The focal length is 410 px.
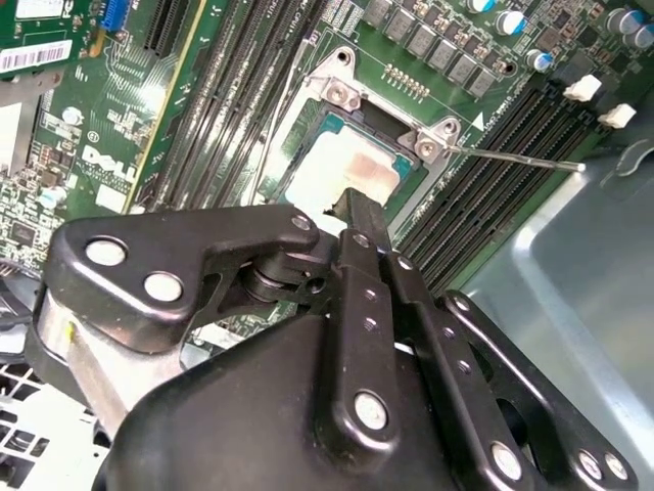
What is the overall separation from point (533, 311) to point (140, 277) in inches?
6.53

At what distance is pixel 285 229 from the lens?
0.106m

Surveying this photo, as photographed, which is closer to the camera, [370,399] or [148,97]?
[370,399]

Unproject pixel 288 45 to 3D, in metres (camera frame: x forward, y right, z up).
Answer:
(0.164, -0.015, 0.080)

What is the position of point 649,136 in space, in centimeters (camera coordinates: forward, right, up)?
(16.3, 13.2, 4.4)

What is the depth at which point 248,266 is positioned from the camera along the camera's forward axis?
0.109 m

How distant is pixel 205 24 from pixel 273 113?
0.046 metres

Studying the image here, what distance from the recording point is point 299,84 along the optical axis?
0.172m

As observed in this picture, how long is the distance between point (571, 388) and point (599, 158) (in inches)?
4.18

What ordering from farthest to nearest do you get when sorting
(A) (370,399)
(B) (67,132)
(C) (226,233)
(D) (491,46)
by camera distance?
1. (B) (67,132)
2. (D) (491,46)
3. (C) (226,233)
4. (A) (370,399)

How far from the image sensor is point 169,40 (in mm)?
159

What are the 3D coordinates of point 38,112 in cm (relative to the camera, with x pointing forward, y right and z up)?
(18.1, -12.9, 5.9)

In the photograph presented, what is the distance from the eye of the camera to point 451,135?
0.594ft

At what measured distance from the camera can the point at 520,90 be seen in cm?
17.2

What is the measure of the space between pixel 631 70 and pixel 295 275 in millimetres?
168

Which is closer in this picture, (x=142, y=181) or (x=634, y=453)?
(x=634, y=453)

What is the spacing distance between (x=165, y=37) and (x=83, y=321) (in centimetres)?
13.0

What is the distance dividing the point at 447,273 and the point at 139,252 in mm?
178

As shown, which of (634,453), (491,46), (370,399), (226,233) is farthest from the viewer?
(491,46)

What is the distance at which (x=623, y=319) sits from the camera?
0.470 ft

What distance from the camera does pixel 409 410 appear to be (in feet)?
0.247

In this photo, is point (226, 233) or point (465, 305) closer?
point (226, 233)

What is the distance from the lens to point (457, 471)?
0.066m
